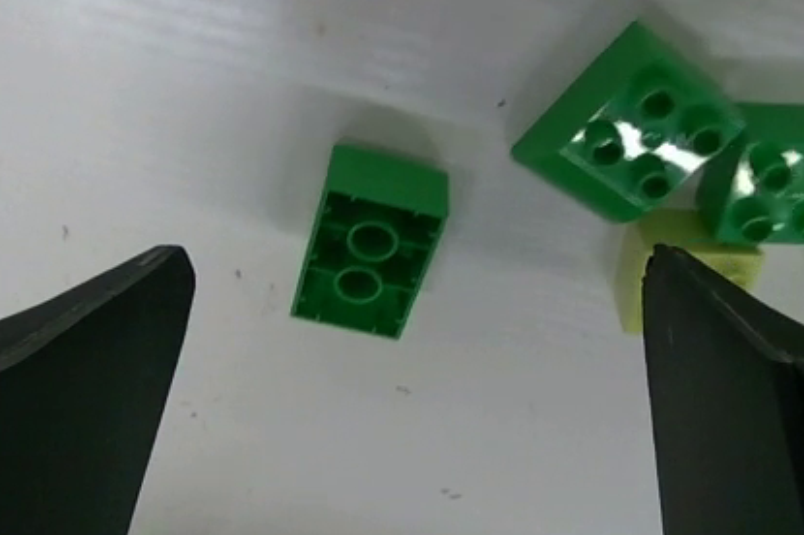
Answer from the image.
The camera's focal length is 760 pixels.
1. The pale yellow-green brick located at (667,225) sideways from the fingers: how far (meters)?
right by 0.073 m
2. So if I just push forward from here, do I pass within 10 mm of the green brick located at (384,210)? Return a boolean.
false
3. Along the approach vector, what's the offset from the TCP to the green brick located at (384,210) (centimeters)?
~3.6 cm
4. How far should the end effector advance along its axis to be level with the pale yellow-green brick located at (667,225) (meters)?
~0.041 m
